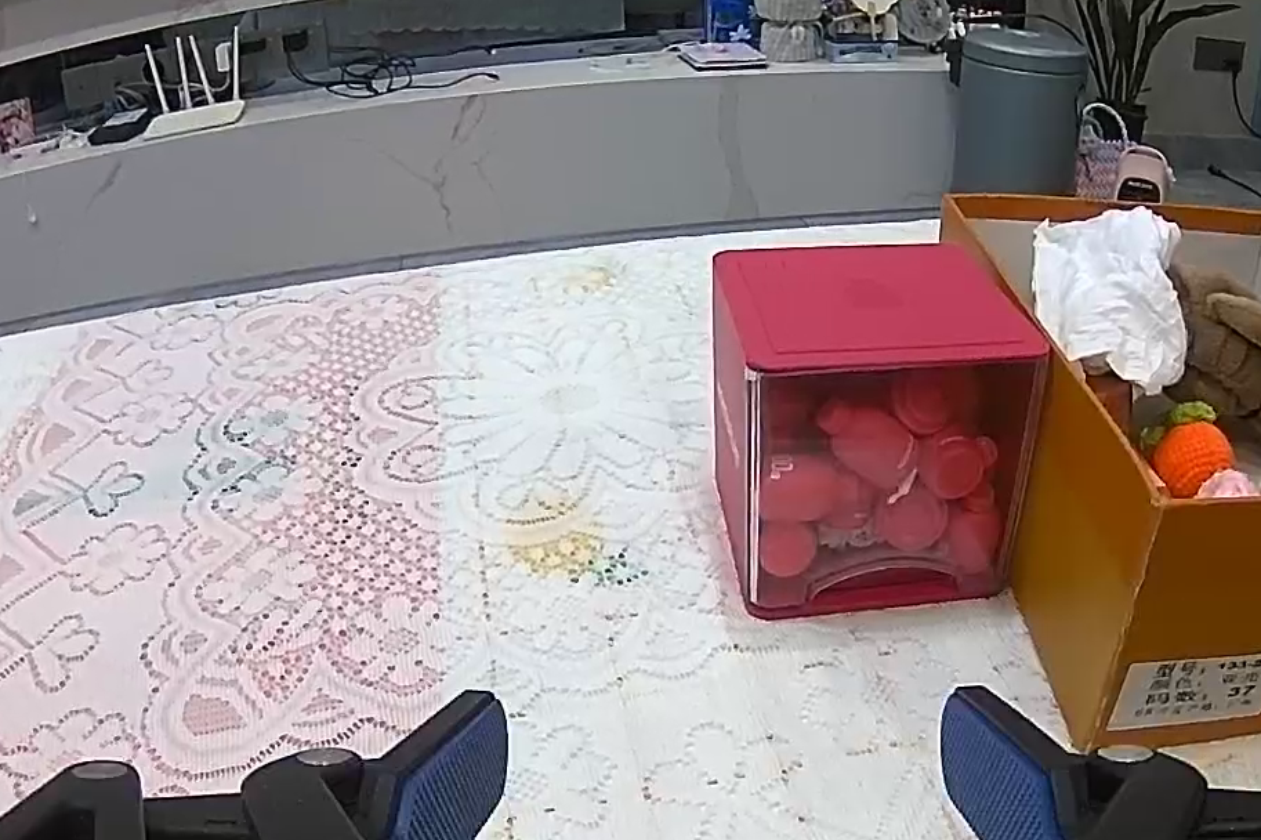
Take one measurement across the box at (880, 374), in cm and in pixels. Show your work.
True size ≈ 15.5 cm
Edges: (878, 245), (884, 606)
Size in pixels = √((884 - 878)² + (606 - 245)²) = 361 px
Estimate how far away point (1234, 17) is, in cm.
216.3
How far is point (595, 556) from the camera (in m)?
0.45
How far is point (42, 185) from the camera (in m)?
1.53
